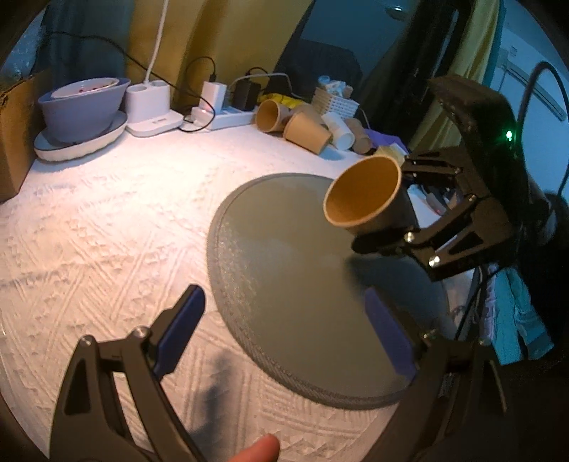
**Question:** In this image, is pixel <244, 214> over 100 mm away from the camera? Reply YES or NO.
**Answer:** YES

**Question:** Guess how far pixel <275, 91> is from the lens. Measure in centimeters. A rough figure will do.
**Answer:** 49

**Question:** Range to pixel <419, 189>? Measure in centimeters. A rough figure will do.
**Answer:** 49

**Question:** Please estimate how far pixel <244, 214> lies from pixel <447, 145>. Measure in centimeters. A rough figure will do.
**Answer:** 126

